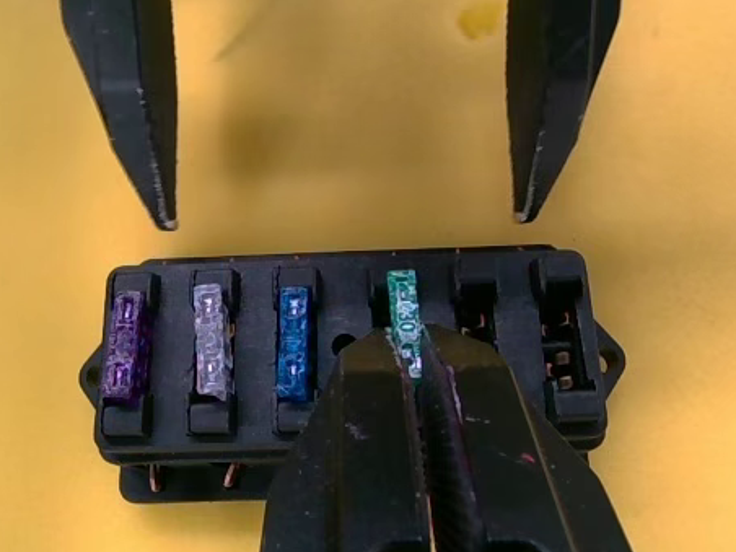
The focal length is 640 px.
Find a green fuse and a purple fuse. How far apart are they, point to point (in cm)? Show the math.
Green fuse: at (406, 324), depth ~ 10.9 cm
Purple fuse: at (127, 354), depth ~ 11.1 cm
Gap across the image ~ 4.9 cm
Depth gap = 11.1 - 10.9 = 0.2 cm
Distance = sqrt(gap across the image**2 + depth gap**2) = sqrt(4.9**2 + 0.2**2) = 4.9 cm
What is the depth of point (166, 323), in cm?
11.8
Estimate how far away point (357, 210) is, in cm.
14.7
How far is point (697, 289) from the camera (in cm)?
13.8
